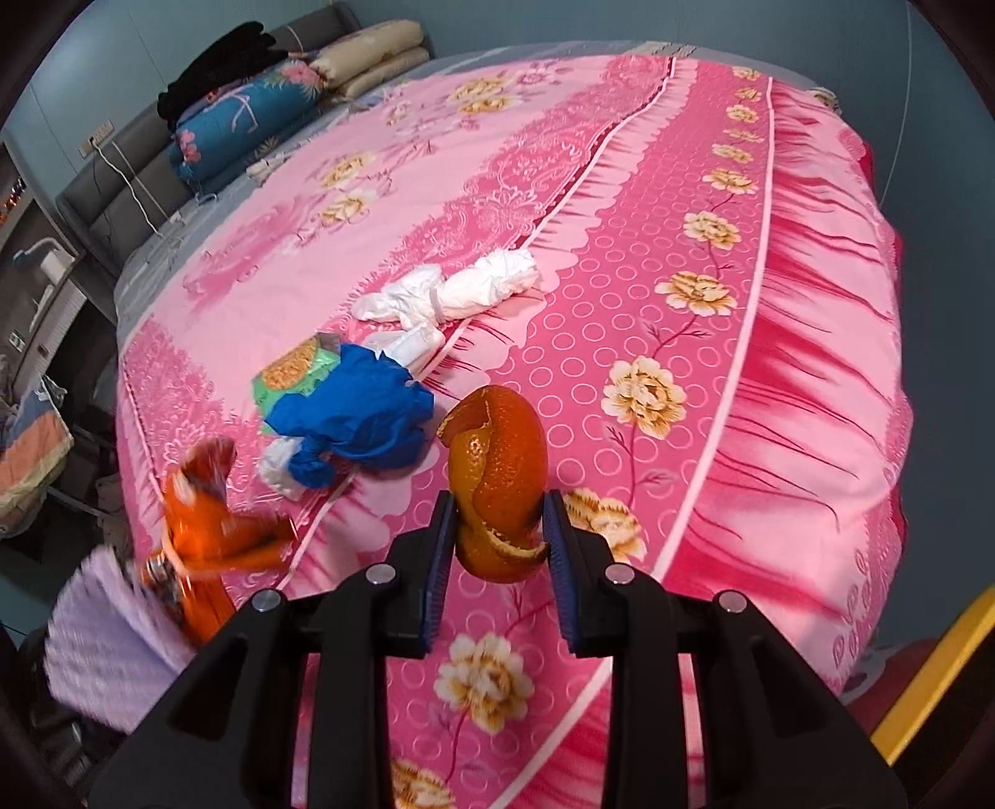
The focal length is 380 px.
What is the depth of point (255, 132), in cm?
90.1
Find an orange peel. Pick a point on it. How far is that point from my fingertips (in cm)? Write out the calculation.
Where the fingertips would meet: at (503, 509), depth ≈ 12.9 cm
Orange peel: at (497, 472), depth ≈ 11.5 cm
Ahead = object depth − fingertip depth = 11.5 − 12.9 = -1.4 cm
Right of the fingertips ≈ -0.2 cm
Down from the fingertips ≈ -1.6 cm
Distance = √(ahead² + right² + down²) = √((-1.4)² + (-0.2)² + (-1.6)²) = 2.1 cm
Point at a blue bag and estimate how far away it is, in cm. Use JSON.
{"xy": [360, 410], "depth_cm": 19.7}
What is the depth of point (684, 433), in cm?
18.9
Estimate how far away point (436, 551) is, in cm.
9.0
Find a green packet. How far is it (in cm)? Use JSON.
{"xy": [291, 373], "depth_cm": 23.0}
